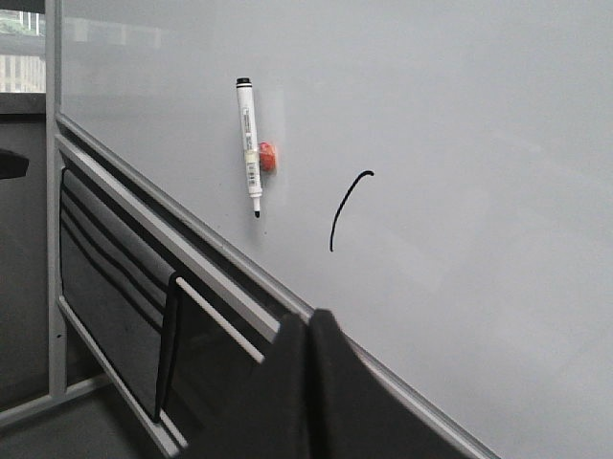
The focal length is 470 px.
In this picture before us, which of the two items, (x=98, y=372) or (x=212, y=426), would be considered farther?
(x=98, y=372)

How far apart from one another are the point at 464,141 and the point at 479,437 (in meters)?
0.22

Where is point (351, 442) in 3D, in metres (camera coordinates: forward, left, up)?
(0.064, -0.005, -0.030)

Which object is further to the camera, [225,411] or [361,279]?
[361,279]

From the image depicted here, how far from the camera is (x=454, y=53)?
32.2 cm

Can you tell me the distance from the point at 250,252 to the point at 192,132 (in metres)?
0.16

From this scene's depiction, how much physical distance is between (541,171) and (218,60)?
1.132 ft

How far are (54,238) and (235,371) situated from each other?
1.899ft

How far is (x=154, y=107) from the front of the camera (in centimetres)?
60.5

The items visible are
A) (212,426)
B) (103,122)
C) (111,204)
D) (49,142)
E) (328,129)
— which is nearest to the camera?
(212,426)

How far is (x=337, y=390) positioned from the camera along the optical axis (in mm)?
78

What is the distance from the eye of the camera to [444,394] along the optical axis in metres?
0.37

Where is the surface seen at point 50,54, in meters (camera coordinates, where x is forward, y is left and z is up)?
(0.787, 0.432, 0.273)

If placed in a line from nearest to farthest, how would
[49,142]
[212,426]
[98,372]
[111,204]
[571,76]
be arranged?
[212,426] → [571,76] → [111,204] → [49,142] → [98,372]

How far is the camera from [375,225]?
1.276 ft

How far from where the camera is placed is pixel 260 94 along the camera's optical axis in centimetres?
46.3

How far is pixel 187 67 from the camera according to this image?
1.770 ft

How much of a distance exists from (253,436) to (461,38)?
313 mm

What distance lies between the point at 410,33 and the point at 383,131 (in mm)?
72

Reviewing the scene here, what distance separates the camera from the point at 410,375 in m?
0.39

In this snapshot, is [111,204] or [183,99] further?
[111,204]

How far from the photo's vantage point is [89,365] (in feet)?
3.94

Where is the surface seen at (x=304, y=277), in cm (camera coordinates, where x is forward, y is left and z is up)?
(46.0, 0.6, -5.8)
